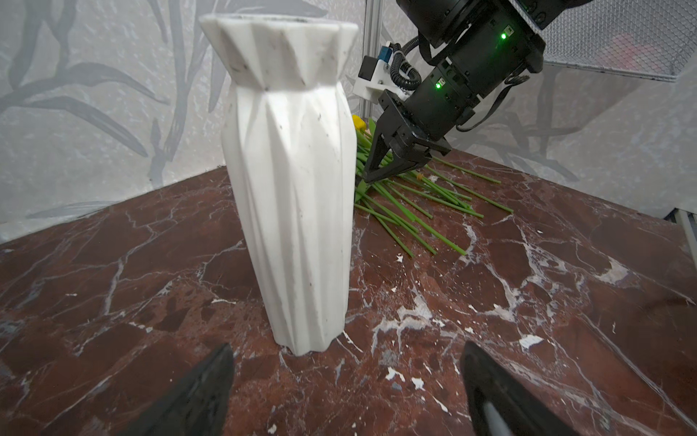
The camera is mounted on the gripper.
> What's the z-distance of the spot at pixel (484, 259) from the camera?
34.1 cm.
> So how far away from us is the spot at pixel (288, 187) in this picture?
12.8 cm.
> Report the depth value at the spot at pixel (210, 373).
7.9 cm.
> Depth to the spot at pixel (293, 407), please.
20.5 cm.
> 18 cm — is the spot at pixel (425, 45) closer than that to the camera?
No.
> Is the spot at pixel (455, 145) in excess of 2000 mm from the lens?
No.
